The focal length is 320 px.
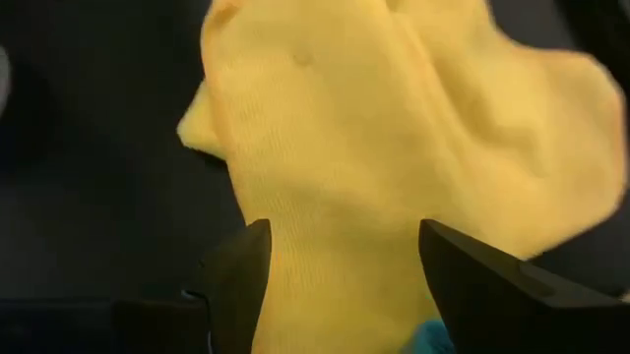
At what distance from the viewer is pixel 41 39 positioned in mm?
171

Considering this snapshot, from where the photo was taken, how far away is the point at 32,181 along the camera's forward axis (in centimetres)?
15.2

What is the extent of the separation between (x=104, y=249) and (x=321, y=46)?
13.6 centimetres

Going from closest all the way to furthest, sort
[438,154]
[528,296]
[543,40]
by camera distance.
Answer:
[528,296]
[438,154]
[543,40]

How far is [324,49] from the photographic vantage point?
14.4 centimetres

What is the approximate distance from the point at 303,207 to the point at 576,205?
0.132 metres

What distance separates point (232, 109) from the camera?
0.475ft

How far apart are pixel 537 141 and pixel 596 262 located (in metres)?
0.072

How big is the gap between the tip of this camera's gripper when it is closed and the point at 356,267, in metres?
0.029

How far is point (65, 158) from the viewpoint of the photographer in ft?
0.512

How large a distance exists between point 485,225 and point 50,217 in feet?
0.650

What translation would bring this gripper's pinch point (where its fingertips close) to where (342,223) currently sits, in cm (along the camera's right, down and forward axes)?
(0.0, 0.0, 2.4)

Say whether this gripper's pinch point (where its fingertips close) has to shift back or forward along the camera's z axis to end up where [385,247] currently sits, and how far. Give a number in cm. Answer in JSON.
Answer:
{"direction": "forward", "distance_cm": 2.2}

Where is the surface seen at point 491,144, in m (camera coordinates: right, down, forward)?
(0.085, -0.017, 0.155)

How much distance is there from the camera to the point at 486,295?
0.232 ft

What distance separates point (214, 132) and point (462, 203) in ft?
0.364

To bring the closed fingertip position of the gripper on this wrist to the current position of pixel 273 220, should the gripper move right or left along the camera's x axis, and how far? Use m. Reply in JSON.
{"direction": "left", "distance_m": 0.029}

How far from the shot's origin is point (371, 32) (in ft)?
0.452

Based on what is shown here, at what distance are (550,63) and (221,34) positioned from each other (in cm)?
17.4

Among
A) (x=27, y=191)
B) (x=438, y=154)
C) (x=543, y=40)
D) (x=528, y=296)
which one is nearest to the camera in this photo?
(x=528, y=296)

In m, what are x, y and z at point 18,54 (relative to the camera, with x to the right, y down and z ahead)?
(-0.157, -0.066, 0.168)

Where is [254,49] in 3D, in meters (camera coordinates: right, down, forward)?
(-0.029, -0.061, 0.151)

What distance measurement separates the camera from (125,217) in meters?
0.151

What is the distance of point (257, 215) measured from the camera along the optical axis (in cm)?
13.7

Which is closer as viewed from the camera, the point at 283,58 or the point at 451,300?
the point at 451,300

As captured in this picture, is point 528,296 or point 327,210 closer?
point 528,296

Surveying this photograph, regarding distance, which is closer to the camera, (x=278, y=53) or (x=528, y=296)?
(x=528, y=296)
